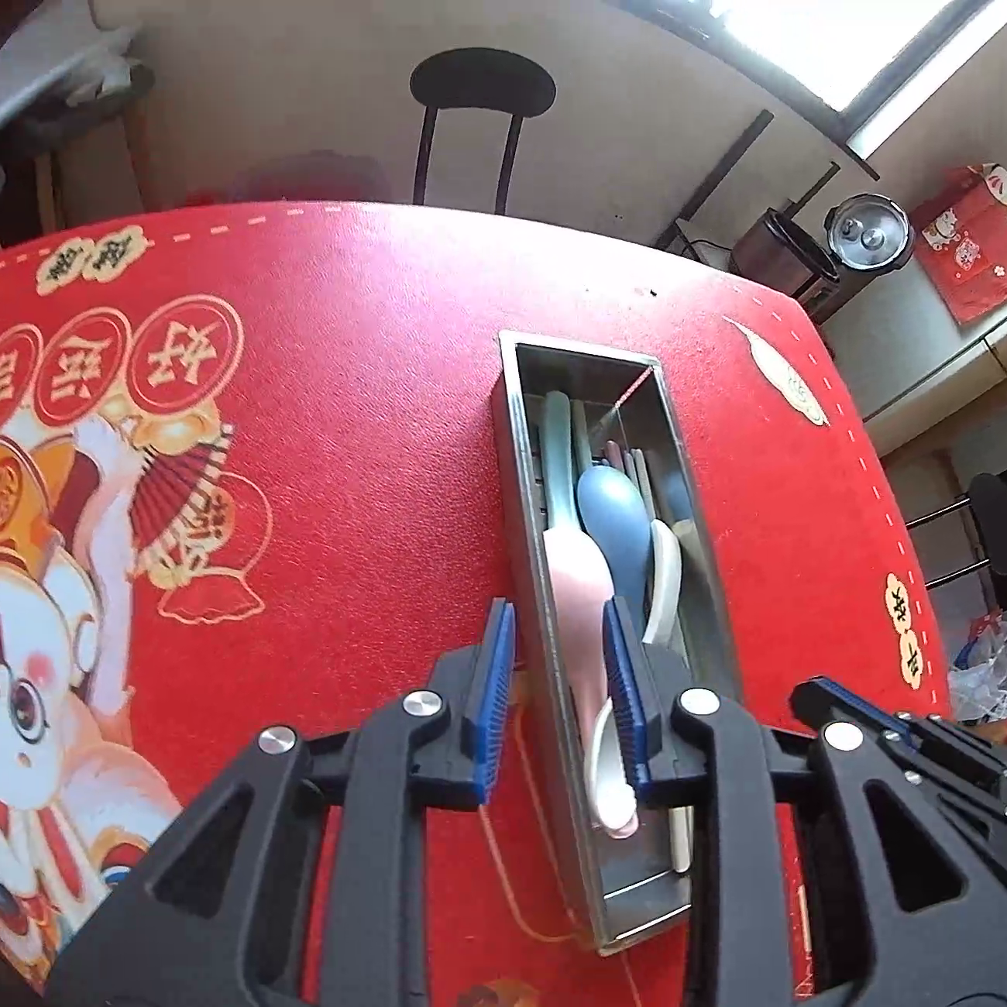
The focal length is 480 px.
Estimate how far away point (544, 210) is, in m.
1.086
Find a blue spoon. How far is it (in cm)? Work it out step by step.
Position in the image: (613, 520)
Edge pixels: (604, 556), (652, 533)
Span in the image = sqrt((652 - 604)^2 + (556 - 533)^2) = 53 px
Real span: about 2.7 cm
Depth = focal length * real span / span in the image = 480 * 2.7 / 53 = 24.5 cm
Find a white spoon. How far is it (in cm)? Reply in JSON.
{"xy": [665, 574], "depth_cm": 22.0}
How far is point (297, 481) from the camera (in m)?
0.196
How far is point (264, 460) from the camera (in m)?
0.192
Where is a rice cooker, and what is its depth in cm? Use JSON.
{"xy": [868, 233], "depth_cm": 100.5}
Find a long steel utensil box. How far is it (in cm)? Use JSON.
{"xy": [510, 434], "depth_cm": 20.7}
